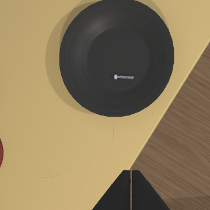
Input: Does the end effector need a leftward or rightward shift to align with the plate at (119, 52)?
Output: Left.
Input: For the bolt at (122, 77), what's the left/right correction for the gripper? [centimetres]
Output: 1.2 centimetres to the left.
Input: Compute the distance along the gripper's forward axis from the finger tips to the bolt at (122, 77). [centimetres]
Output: 28.4 centimetres.
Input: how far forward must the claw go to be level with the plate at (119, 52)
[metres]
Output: 0.297 metres.
